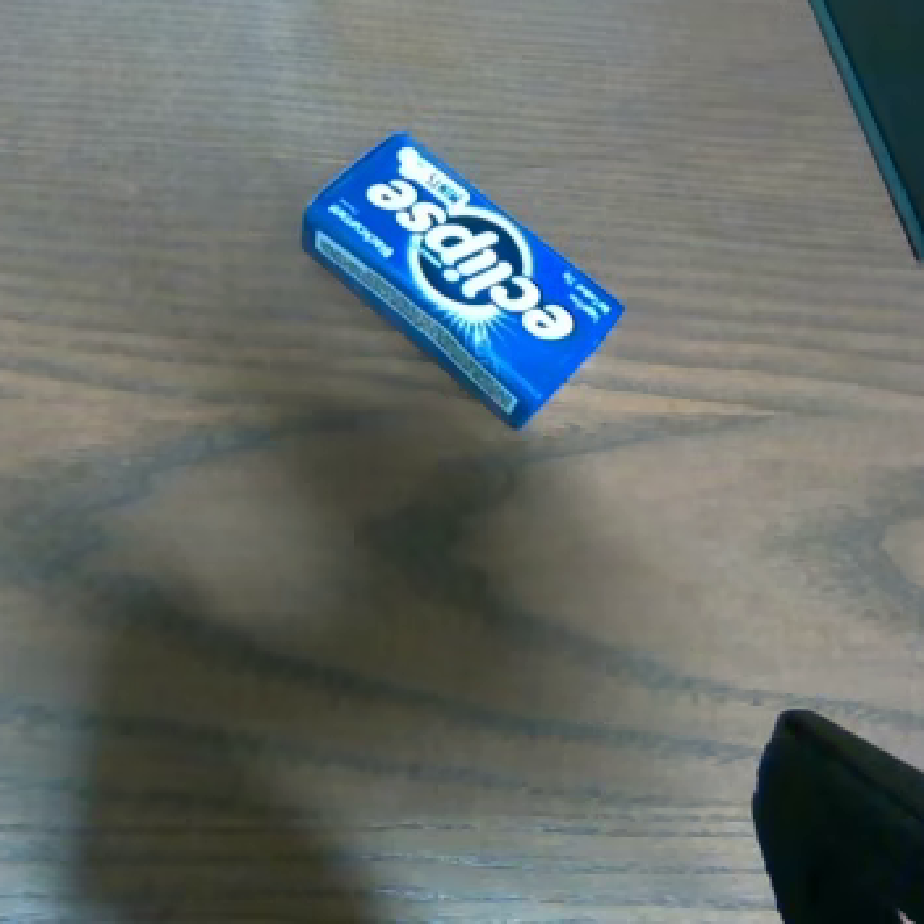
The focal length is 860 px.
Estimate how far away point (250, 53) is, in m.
0.259
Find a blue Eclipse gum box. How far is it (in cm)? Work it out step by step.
Location: (450, 269)
Edge pixels: (342, 174), (574, 372)
Span in pixels = sqrt((574 - 342)^2 + (372 - 174)^2) = 305 px
Physical span ≈ 7.7 cm
Distance from the camera = focal length * physical span / span in pixels = 860 * 7.7 / 305 = 21.7 cm
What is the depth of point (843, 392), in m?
0.232
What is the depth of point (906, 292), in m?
0.245
